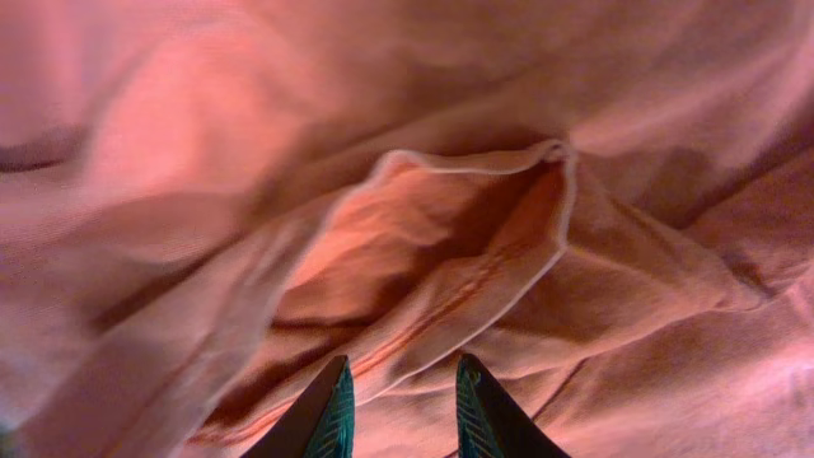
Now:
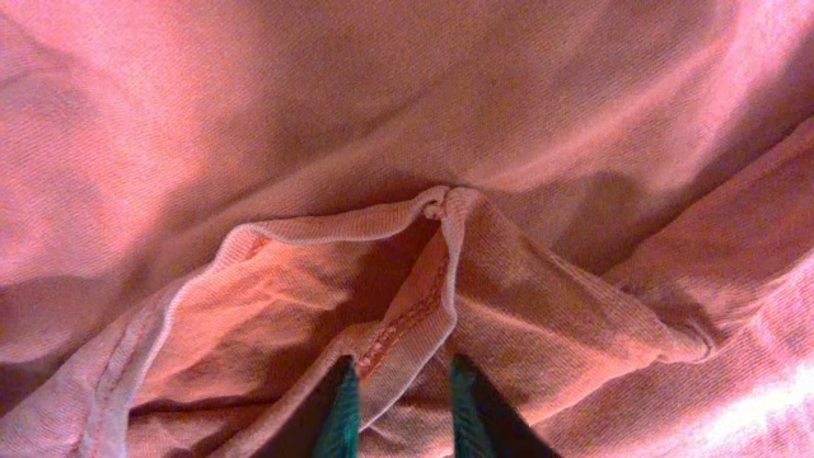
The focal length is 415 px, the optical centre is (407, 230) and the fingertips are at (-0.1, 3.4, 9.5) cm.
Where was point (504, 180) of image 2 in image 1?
[596, 144]
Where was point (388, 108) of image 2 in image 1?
[512, 72]
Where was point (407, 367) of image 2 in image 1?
[511, 290]
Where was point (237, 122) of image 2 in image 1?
[379, 71]
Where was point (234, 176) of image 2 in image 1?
[369, 117]
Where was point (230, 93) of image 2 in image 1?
[376, 46]
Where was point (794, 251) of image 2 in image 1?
out of view
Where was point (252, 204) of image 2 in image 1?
[384, 141]
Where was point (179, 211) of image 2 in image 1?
[314, 144]
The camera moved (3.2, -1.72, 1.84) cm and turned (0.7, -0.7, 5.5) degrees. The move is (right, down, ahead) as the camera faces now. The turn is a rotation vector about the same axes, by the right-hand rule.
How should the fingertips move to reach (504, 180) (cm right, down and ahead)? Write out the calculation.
Match in image 1: (596, 144)
Lens distortion: small
Without the rotation = (596, 144) rotated by (-0.7, 0.7, -5.5) degrees = (593, 131)
Parallax in x = 593 − 504 = 89 px
Pixels from centre = 593 − 407 = 186 px
Depth = (focal length × move right − pixels from centre × move ahead) ÷ parallax = (415 × 3.2 − 186 × 1.84) ÷ 89 = (1328 − 342.24) ÷ 89 = 985.76 ÷ 89 = 11.1 cm
Right of the camera = (x − centre x) × depth ÷ focal length = (504 − 407) × 11.1 ÷ 415 = 2.6 cm
Down from the camera = (y − centre y) × depth ÷ focal length = (180 − 230) × 11.1 ÷ 415 = -1.3 cm
Offset = (right, down, depth) − fingertips = (2.6, -1.3, 11.1) − (-0.1, 3.4, 9.5) = (2.7, -4.7, 1.6) cm
If I closed now, would that point be between the fingertips? no
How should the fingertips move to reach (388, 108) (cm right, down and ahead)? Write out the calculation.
Match in image 1: (512, 72)
Lens distortion: small
Without the rotation = (512, 72) rotated by (-0.7, 0.7, -5.5) degrees = (502, 68)
Parallax in x = 502 − 388 = 114 px
Pixels from centre = 502 − 407 = 95 px
Depth = (focal length × move right − pixels from centre × move ahead) ÷ parallax = (415 × 3.2 − 95 × 1.84) ÷ 114 = (1328 − 174.8) ÷ 114 = 1153.2 ÷ 114 = 10.1 cm
Right of the camera = (x − centre x) × depth ÷ focal length = (388 − 407) × 10.1 ÷ 415 = -0.5 cm
Down from the camera = (y − centre y) × depth ÷ focal length = (108 − 230) × 10.1 ÷ 415 = -3.0 cm
Offset = (right, down, depth) − fingertips = (-0.5, -3.0, 10.1) − (-0.1, 3.4, 9.5) = (-0.4, -6.4, 0.6) cm
If I closed now, would that point be between the fingertips? no
